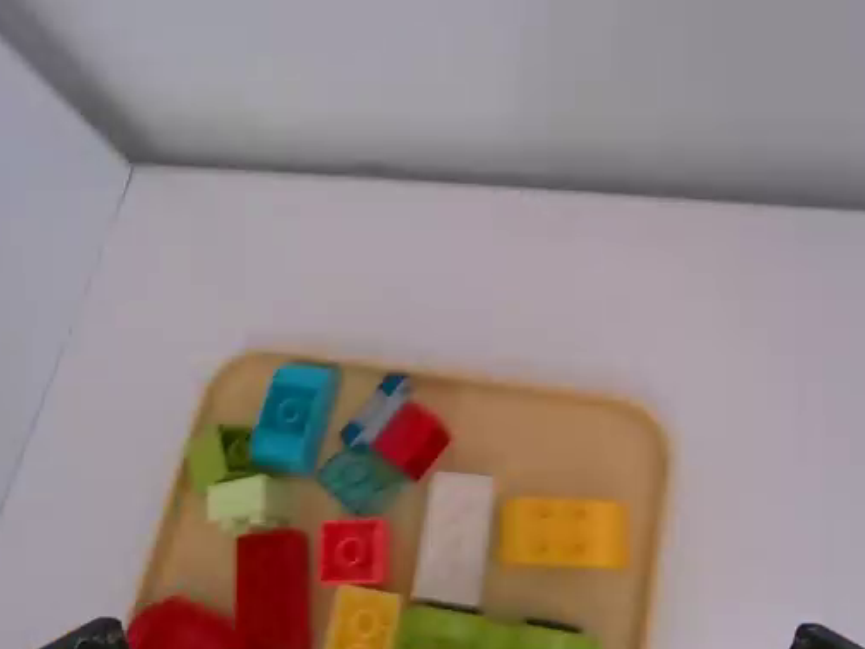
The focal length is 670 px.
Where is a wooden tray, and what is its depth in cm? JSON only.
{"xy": [637, 515], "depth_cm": 33.3}
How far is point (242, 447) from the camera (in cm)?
37.1
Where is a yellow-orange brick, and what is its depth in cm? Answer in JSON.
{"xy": [361, 641], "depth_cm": 32.1}
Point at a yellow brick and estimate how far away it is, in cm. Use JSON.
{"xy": [563, 533], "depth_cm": 31.9}
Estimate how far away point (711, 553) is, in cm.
32.2
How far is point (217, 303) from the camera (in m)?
0.435
